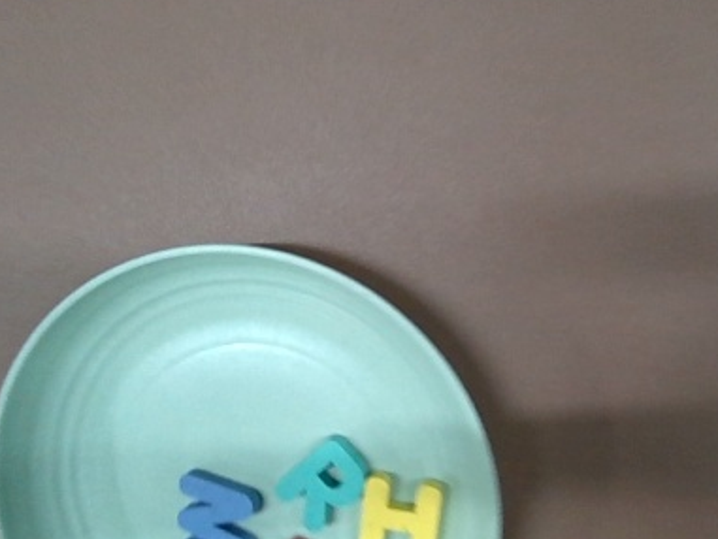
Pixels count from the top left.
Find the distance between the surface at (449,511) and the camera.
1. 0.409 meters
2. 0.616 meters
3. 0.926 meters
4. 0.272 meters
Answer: 4. 0.272 meters
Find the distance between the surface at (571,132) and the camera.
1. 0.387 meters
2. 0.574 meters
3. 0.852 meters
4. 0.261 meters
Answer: 4. 0.261 meters
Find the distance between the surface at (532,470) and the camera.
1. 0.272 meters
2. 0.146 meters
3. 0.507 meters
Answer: 1. 0.272 meters
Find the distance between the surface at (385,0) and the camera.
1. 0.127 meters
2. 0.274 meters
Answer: 2. 0.274 meters
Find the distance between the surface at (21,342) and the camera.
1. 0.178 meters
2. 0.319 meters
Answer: 2. 0.319 meters
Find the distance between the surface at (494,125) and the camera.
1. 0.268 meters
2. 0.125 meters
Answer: 1. 0.268 meters
